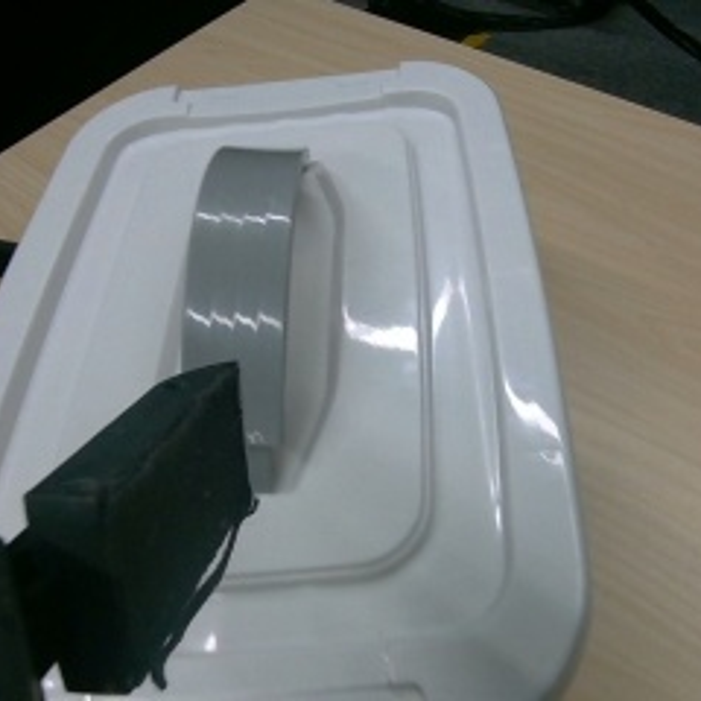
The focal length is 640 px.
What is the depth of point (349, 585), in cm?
15.2
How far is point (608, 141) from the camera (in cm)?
42.7
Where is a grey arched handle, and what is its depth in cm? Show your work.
Position in the image: (235, 328)
Edges: (185, 311), (284, 320)
Size in pixels = √((284 − 185)² + (320 − 311)²) = 99 px
Actual size ≈ 2.7 cm
Depth = focal length × actual size ÷ size in pixels = 640 × 2.7 ÷ 99 = 17.5 cm
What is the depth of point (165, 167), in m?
0.241
